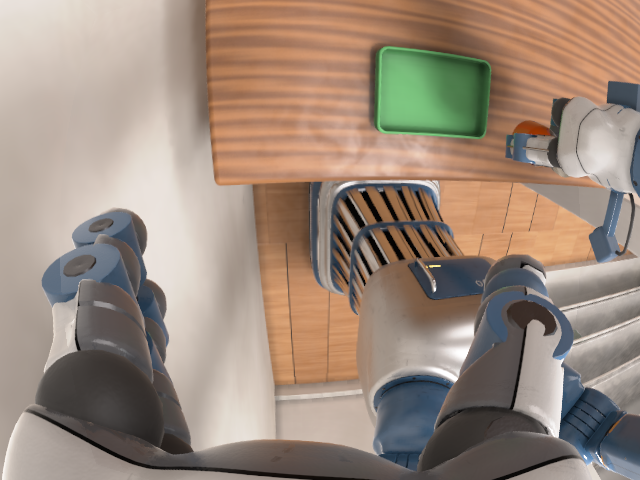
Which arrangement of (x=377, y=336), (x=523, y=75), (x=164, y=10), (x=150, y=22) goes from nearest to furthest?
(x=150, y=22) → (x=164, y=10) → (x=523, y=75) → (x=377, y=336)

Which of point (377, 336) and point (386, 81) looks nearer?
point (386, 81)

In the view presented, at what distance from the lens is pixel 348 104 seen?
12.55 inches

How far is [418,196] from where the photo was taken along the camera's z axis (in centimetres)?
101.8

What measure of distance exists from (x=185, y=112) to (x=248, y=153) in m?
0.14

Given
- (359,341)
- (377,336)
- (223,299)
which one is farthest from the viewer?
(359,341)

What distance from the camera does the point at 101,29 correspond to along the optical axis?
16.3cm

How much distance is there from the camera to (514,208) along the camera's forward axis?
4.497ft

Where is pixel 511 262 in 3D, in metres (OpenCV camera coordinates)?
(0.066, 0.008, 0.100)

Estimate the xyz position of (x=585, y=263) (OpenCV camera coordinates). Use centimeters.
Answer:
(161.6, 14.3, 156.3)

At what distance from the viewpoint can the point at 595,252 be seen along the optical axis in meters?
0.20

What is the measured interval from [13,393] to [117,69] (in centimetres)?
22.7

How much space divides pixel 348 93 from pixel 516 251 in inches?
60.39

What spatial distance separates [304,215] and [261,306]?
0.42 meters

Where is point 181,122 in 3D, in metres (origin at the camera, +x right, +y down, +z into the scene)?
(-0.172, -0.146, 0.369)

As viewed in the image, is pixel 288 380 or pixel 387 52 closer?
pixel 387 52

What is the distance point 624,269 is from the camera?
1620 millimetres

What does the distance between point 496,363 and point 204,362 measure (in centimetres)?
44.1

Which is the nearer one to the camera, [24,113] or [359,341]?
[24,113]

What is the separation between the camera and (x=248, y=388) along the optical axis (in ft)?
2.61

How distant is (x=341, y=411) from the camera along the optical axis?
5.229ft

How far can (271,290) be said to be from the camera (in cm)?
142.4

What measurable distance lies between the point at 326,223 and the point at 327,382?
1.07m
